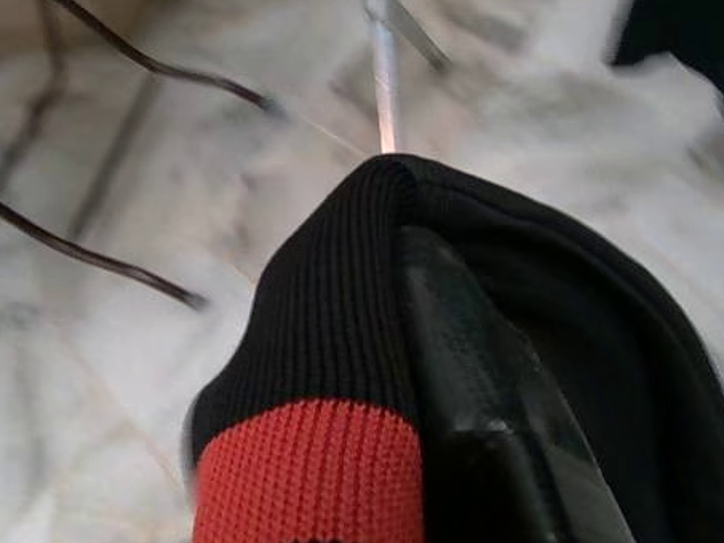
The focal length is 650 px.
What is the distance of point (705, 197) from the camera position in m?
0.925

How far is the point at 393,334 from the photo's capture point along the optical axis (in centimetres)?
6.6

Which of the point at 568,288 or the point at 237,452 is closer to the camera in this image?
the point at 237,452

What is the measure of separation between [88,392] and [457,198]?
3.425ft

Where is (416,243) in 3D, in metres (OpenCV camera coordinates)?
(0.006, -0.003, 0.078)

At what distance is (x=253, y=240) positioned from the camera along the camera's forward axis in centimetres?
107.0

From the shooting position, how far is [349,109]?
1.194 metres

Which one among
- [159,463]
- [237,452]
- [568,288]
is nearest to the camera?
[237,452]

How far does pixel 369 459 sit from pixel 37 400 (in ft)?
3.695

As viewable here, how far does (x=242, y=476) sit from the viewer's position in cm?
6.3

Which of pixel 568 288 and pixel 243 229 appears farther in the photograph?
pixel 243 229

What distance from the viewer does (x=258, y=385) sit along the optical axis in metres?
0.064

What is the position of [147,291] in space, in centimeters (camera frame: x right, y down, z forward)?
(-37.0, 3.5, 108.0)

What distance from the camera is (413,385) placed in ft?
0.212

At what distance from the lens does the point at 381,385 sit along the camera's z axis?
6.2cm

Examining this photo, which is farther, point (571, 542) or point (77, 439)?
point (77, 439)

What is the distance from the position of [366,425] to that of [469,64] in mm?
1202

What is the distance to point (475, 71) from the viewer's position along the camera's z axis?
3.836ft

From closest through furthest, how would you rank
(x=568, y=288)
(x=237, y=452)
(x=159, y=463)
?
(x=237, y=452), (x=568, y=288), (x=159, y=463)

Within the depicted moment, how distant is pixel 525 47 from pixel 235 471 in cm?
122.4

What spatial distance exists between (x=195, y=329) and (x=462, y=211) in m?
0.962

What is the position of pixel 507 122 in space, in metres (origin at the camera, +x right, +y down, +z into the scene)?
(0.237, -0.245, 1.077)

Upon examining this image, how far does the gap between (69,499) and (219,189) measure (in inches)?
22.64
